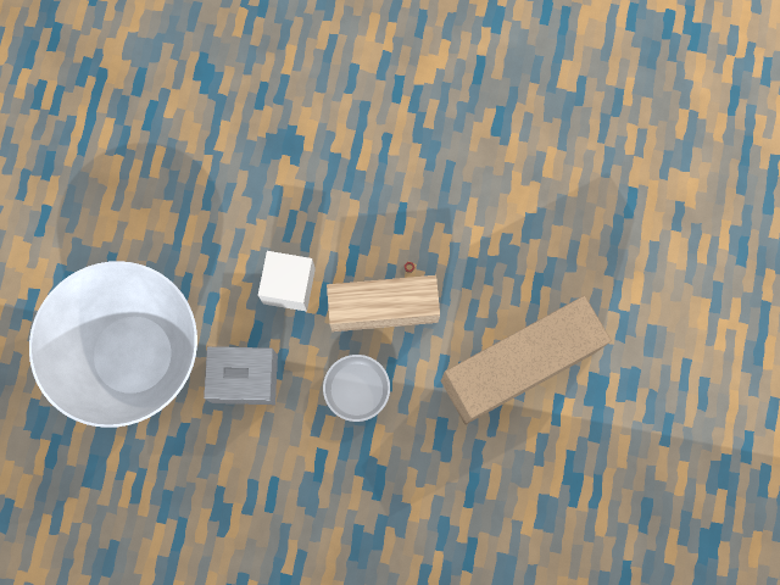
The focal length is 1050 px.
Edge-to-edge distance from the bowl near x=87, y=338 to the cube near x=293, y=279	3 in
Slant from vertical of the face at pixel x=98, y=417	22°
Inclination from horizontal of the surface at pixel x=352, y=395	0°
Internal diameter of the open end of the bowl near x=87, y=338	6 in
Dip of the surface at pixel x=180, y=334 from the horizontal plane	61°
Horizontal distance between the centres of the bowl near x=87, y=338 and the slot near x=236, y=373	4 in
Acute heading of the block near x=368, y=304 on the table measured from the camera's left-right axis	5°
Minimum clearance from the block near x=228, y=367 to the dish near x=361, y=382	2 in
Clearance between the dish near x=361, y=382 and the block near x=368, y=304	1 in
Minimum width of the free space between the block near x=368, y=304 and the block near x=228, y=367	2 in
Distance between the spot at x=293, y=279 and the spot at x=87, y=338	8 in
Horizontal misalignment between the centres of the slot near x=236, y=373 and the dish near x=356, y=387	4 in
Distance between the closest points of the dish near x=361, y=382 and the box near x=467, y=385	2 in
